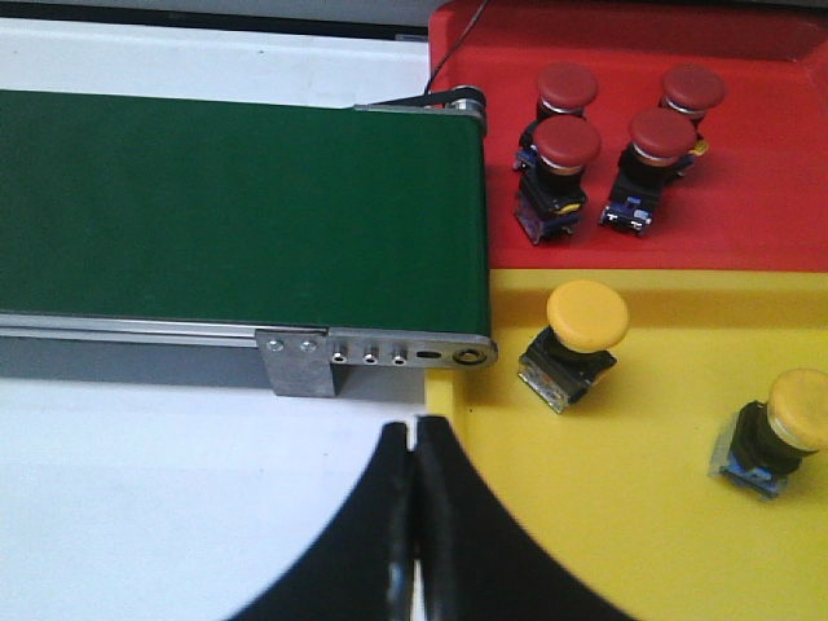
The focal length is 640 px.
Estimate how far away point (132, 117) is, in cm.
36.2
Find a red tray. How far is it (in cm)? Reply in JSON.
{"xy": [748, 210], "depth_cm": 43.5}
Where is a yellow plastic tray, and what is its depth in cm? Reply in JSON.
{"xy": [604, 479], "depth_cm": 32.8}
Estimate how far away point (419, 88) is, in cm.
49.5
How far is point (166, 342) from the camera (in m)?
0.304
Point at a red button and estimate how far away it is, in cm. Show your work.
Pixel: (567, 141)
Edges: (534, 141), (600, 141)
Span in pixels = 600 − 534 = 66 px
Physical span ≈ 3.6 cm
Depth = focal length × physical span / span in pixels = 640 × 3.6 / 66 = 34.9 cm
